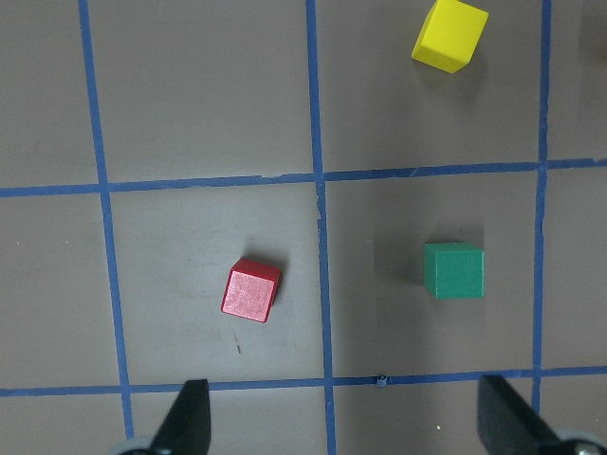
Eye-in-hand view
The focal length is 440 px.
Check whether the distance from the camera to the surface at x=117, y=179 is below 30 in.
Yep
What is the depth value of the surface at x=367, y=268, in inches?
Approx. 19.6 in
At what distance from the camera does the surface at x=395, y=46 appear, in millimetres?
Approx. 464 mm
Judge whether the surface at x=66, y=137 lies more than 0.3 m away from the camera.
Yep
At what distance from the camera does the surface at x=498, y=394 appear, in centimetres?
Approx. 12.9 cm
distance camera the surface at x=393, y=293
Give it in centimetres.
Approx. 50.0 cm
